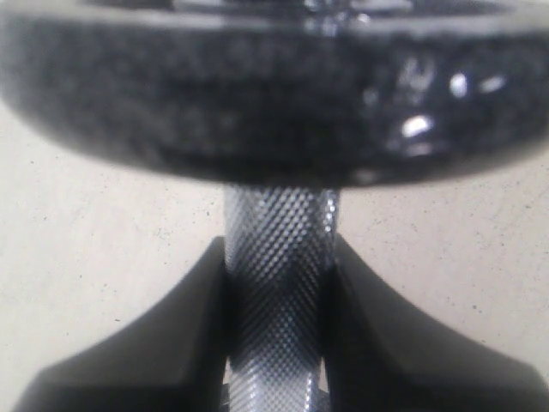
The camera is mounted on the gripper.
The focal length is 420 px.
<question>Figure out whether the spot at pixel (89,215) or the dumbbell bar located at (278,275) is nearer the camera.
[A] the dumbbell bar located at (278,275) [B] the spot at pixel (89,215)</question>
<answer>A</answer>
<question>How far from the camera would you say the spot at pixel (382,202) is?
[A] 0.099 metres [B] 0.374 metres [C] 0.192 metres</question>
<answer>C</answer>
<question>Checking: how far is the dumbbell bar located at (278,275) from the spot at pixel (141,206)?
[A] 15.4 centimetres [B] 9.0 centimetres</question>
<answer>A</answer>
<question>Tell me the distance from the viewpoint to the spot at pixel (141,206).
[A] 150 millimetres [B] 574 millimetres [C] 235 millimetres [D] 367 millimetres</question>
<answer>C</answer>
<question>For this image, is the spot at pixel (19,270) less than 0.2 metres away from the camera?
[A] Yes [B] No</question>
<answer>B</answer>
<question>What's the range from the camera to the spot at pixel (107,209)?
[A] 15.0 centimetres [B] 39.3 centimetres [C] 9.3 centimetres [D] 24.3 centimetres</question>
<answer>D</answer>
